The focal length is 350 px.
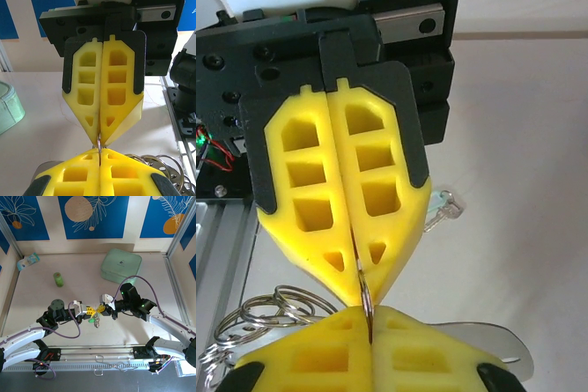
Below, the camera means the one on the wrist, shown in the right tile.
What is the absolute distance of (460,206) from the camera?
384mm

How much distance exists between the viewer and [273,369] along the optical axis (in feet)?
0.196

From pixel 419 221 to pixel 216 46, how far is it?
0.280 ft

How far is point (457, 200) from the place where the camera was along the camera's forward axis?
38.9cm

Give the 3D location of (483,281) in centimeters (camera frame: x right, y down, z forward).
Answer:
(8.5, 8.0, 32.8)

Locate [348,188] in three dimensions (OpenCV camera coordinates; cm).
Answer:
(-1.2, -0.2, 9.7)

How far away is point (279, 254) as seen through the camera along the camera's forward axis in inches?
13.22

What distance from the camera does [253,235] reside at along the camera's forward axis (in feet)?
1.146

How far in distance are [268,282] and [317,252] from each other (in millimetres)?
253

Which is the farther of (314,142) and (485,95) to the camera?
(485,95)

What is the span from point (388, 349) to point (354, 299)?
0.026 meters

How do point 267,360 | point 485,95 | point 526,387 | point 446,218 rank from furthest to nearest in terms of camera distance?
point 485,95 → point 446,218 → point 526,387 → point 267,360

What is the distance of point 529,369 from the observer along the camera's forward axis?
276 millimetres

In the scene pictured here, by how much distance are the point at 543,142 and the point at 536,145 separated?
1.1cm

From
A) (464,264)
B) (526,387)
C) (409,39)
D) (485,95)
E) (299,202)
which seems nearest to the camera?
(299,202)

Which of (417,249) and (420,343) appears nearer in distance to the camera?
(420,343)

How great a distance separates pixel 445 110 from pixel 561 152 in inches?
13.62

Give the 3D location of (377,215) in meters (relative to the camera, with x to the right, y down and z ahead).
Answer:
(-0.004, 0.006, 0.106)

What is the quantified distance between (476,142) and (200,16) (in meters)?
0.332

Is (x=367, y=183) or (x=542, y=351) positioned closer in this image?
(x=367, y=183)

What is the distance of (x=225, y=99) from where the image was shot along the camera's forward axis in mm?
121

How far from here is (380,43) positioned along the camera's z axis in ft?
0.362

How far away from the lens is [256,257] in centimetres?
33.4
